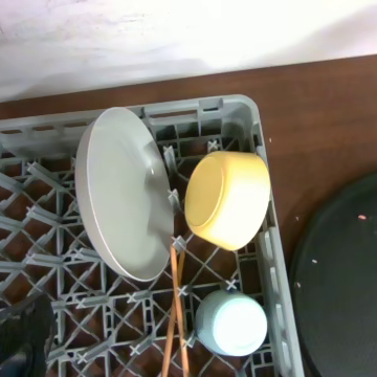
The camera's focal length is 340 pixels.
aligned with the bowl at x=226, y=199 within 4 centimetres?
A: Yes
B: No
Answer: B
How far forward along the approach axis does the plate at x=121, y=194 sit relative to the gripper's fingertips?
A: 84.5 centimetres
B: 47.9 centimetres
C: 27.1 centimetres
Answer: C
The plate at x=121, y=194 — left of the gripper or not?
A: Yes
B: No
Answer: A
